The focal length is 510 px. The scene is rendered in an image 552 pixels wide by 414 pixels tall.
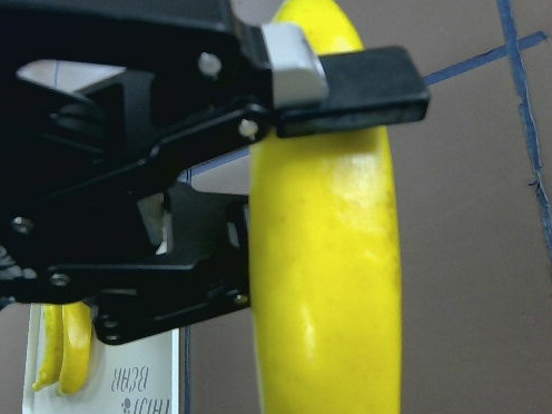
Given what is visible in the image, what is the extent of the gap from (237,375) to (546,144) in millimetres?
363

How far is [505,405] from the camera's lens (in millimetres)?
362

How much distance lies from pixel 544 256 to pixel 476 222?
54mm

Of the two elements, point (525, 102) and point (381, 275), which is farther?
point (525, 102)

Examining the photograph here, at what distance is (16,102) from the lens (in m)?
0.110

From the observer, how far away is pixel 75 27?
3.76 inches

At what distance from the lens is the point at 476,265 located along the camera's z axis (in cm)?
39.1

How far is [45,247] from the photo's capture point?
14.3 centimetres

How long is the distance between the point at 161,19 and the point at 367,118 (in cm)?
5.2

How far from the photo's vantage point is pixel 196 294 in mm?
172

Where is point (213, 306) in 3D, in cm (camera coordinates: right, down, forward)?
(-2.1, 3.4, 17.6)

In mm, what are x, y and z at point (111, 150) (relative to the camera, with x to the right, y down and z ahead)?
(-40, -14, 126)

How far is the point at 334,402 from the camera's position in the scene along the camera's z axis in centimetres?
11.8

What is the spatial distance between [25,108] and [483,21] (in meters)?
0.405

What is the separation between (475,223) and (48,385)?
66.0 centimetres

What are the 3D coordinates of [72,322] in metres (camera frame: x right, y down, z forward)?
(-0.280, 0.159, 0.716)

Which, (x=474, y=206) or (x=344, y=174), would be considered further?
(x=474, y=206)

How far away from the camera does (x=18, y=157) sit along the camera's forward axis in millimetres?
118

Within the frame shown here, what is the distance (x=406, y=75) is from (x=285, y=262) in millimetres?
54

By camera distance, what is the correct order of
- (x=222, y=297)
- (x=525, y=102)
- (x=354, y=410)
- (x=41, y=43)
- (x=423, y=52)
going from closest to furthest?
(x=41, y=43) → (x=354, y=410) → (x=222, y=297) → (x=525, y=102) → (x=423, y=52)

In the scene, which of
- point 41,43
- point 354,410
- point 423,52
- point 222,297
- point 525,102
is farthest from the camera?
point 423,52

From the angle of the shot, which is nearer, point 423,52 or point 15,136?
point 15,136

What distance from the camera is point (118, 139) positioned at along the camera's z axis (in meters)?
0.127
